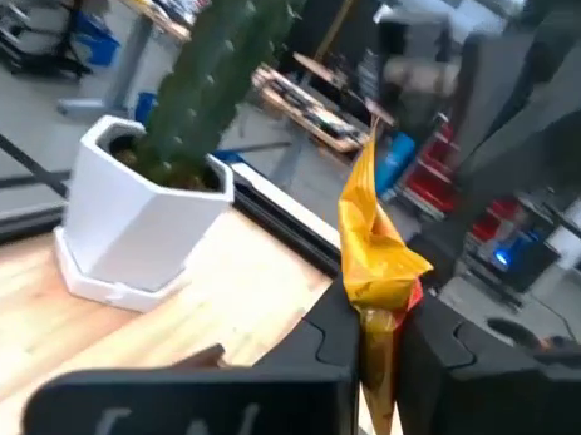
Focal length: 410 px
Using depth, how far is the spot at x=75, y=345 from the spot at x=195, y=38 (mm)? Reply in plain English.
The segment joining the spot at x=75, y=345 and the spot at x=195, y=38 has a length of 266 mm.
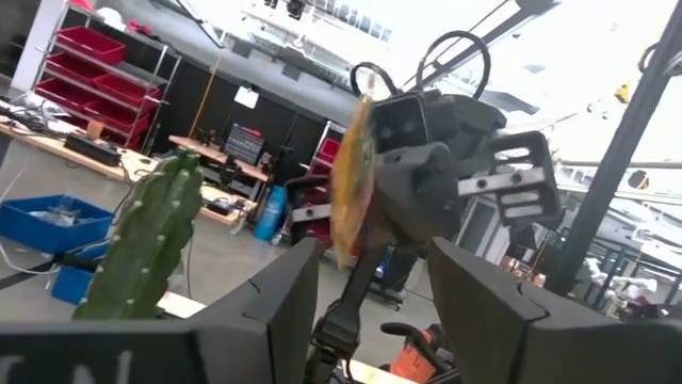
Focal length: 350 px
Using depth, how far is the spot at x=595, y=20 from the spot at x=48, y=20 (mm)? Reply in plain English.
The segment joining the spot at x=595, y=20 and the spot at x=48, y=20 has a length of 5792 mm.
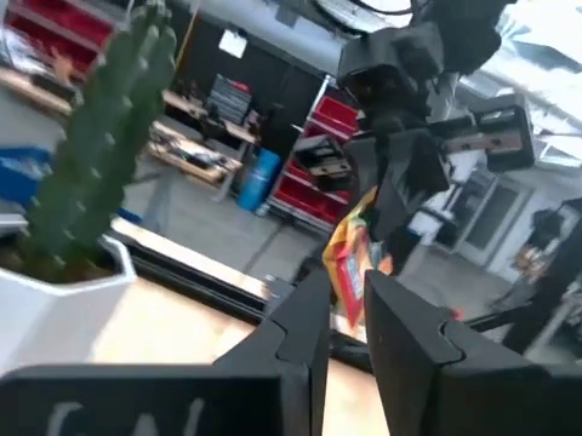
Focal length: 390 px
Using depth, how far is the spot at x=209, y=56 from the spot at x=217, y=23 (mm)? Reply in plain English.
The segment joining the spot at x=209, y=56 and the spot at x=217, y=23 has a length of 378 mm.
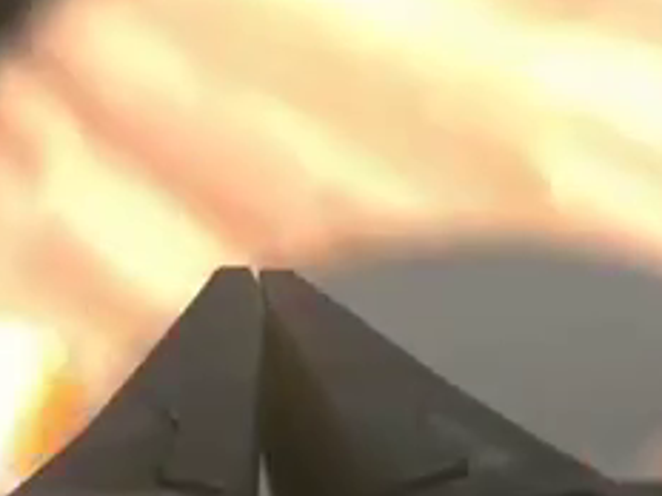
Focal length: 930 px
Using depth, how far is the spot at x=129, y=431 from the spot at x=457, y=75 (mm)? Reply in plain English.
The segment joining the spot at x=129, y=431 and the spot at x=457, y=75 has a length of 392 mm.
